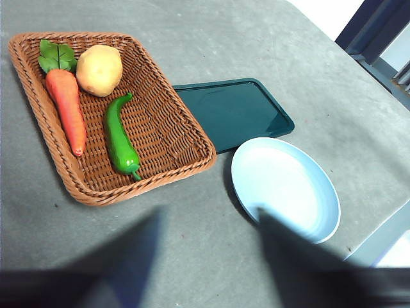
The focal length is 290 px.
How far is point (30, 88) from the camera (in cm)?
36.1
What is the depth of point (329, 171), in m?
0.58
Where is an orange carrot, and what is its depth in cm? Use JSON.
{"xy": [66, 107], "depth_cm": 38.8}
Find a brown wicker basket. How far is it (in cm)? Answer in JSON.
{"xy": [186, 125], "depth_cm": 43.0}
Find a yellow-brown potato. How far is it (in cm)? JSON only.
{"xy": [99, 70], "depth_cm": 42.5}
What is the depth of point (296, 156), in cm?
54.6
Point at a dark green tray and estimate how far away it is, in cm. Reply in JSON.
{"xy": [233, 112], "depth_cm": 57.3}
